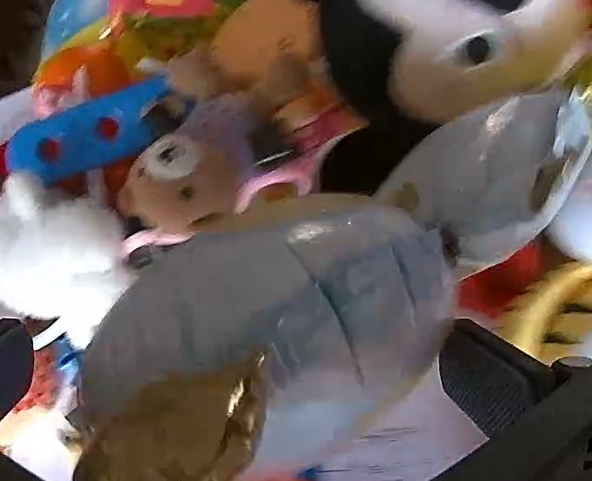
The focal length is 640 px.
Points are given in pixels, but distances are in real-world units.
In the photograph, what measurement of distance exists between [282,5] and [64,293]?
0.717ft

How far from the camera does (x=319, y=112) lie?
31.9cm

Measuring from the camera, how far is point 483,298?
0.885ft

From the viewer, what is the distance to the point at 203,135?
321 millimetres

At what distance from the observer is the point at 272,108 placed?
32.4 centimetres

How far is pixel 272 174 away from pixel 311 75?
0.053 metres

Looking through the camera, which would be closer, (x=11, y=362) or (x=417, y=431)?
(x=11, y=362)

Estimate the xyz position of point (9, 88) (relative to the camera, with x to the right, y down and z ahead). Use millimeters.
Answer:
(-732, -381, 1518)

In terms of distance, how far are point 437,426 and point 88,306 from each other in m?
0.197

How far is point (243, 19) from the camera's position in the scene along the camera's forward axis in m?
0.397

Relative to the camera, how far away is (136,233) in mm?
340

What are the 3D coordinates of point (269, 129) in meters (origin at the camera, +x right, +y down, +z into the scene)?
(-0.013, -0.054, 0.318)

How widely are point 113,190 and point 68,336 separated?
0.316 feet

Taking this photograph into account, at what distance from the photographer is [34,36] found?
1636 mm

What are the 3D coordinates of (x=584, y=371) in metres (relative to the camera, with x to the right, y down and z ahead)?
(0.043, 0.020, 0.089)

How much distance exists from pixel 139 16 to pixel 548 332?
0.324m

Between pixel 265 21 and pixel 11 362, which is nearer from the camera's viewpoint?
pixel 11 362

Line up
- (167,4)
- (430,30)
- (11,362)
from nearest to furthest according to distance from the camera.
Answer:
(11,362), (430,30), (167,4)

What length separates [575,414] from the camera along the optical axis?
77 millimetres

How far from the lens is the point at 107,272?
34.4 cm

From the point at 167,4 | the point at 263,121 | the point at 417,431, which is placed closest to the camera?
the point at 417,431

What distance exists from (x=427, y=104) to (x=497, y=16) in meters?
0.042

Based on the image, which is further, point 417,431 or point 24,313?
point 24,313
